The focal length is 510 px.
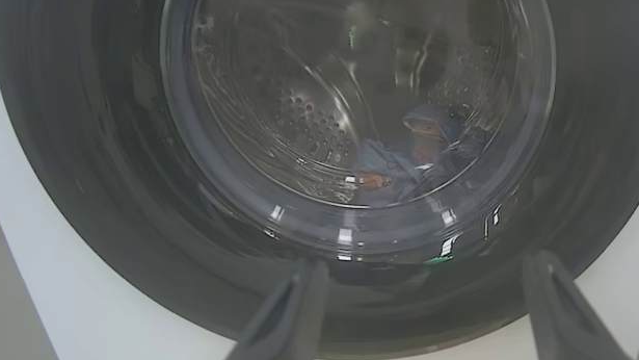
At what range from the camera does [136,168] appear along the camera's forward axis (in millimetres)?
428

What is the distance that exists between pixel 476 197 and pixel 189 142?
9.94 inches

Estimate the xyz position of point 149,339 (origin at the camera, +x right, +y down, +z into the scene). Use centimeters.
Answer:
(-15.7, 15.3, 52.1)

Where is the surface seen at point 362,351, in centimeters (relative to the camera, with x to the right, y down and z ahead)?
(4.0, 16.0, 46.8)

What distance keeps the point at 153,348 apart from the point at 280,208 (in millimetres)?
188

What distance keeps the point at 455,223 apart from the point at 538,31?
18.9cm

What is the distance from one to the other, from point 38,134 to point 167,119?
84mm

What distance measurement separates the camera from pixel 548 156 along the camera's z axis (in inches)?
16.07

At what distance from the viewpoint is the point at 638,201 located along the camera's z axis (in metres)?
0.393

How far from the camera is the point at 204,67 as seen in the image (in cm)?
44.0

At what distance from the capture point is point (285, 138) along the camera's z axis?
1.567 feet

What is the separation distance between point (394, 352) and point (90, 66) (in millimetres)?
336

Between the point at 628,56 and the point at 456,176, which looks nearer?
the point at 628,56

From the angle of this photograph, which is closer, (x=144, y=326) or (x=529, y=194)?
(x=529, y=194)

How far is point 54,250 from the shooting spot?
0.484 m

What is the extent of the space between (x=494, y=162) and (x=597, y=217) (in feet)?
0.345

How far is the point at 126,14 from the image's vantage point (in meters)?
0.395

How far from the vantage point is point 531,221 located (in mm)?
419

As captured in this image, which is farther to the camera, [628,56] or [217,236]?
[217,236]

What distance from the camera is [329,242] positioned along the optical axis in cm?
48.1

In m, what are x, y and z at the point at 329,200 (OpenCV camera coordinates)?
(0.012, 0.021, 0.498)
